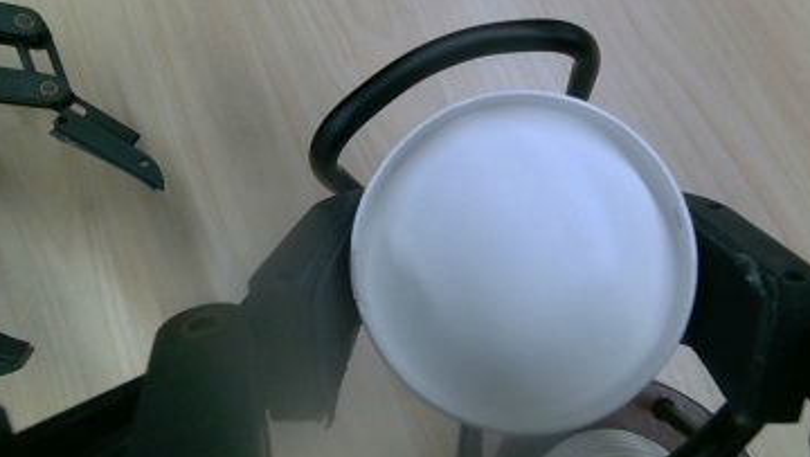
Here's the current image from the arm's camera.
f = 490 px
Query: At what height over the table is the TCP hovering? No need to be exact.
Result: 0.11 meters
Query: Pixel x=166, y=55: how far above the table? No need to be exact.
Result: 0.00 meters
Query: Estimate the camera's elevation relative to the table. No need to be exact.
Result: 0.22 meters
